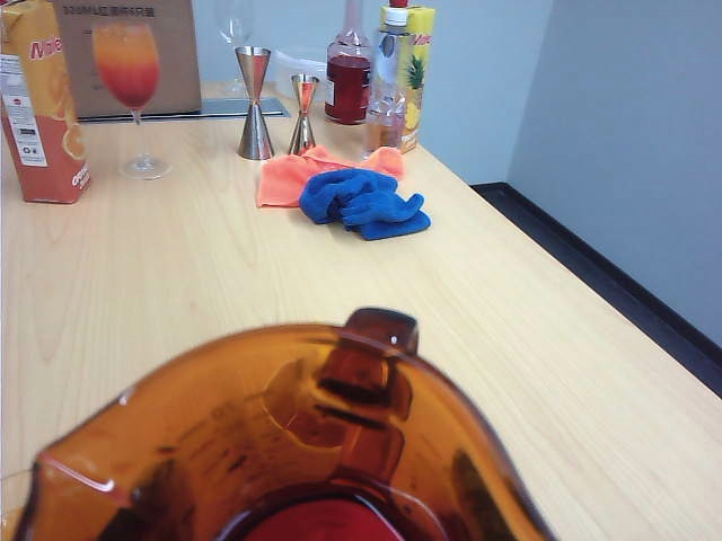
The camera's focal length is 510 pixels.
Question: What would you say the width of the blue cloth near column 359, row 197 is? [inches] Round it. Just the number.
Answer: 3

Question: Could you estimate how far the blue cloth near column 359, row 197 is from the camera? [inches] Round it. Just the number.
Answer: 26

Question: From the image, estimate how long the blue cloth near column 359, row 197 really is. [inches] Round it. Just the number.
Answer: 7

